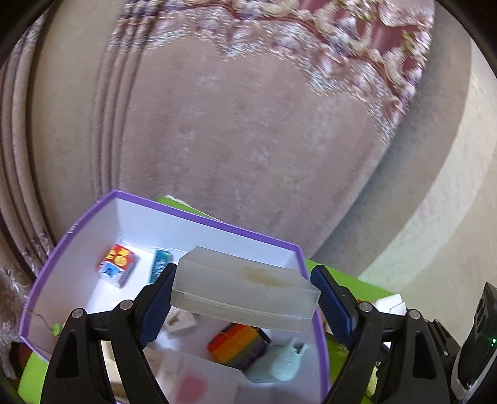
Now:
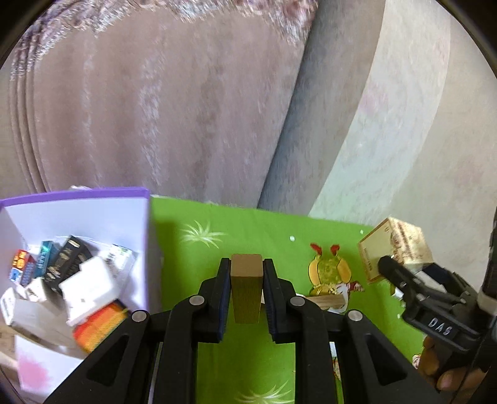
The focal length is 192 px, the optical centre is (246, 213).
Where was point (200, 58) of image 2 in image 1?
[313, 128]
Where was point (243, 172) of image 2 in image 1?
[312, 229]
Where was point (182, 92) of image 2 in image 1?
[290, 151]
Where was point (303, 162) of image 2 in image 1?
[362, 236]
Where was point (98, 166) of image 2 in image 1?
[183, 180]
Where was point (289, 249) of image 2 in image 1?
hidden
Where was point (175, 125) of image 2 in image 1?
[274, 176]
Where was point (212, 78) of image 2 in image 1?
[316, 149]
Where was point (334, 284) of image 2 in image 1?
hidden
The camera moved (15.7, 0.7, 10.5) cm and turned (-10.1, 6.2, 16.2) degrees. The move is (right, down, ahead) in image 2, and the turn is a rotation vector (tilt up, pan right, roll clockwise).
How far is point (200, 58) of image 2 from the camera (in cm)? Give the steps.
Same point in image 1: (313, 128)
Lens distortion: too large to triangulate
Depth ≈ 32.2 cm
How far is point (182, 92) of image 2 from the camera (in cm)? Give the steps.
Same point in image 1: (290, 151)
Lens distortion: too large to triangulate
Depth ≈ 37.3 cm
